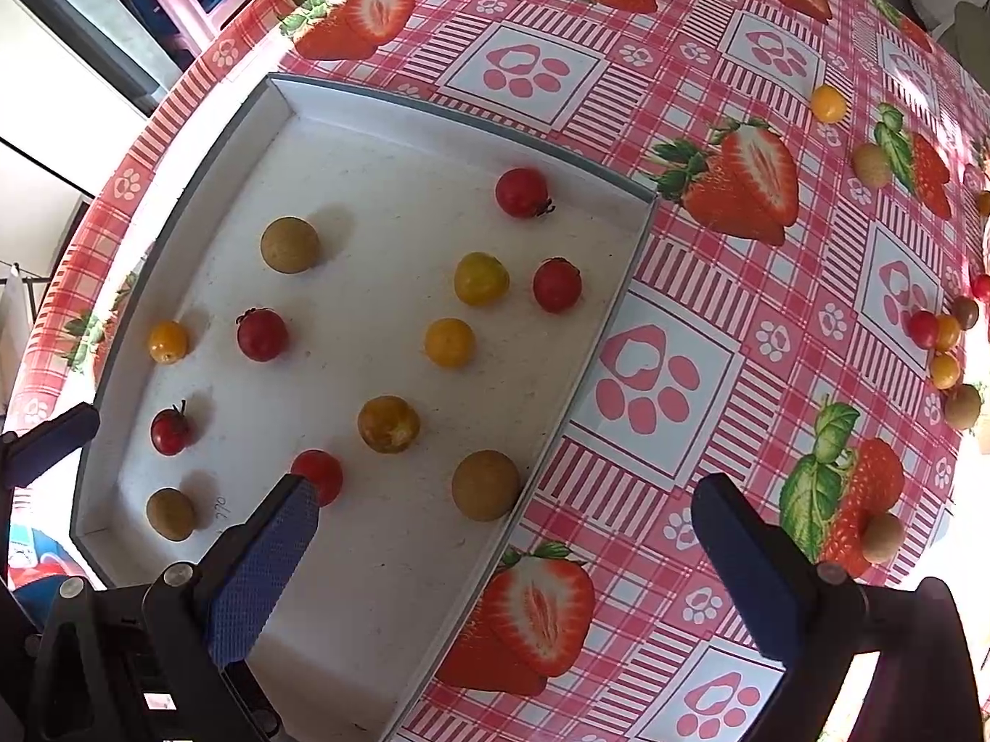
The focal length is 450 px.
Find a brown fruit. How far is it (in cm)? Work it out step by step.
Pixel: (485, 484)
Edges: (471, 519), (501, 452)
Apparent size = √((501 − 471)² + (519 − 452)²) = 73 px
Actual size ≈ 2.7 cm
Distance = focal length × actual size ÷ apparent size = 450 × 2.7 ÷ 73 = 16.6 cm
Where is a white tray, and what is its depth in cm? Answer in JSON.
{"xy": [281, 96], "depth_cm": 19.7}
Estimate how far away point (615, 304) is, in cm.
15.6
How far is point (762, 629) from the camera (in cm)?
6.4
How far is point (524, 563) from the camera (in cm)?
17.3
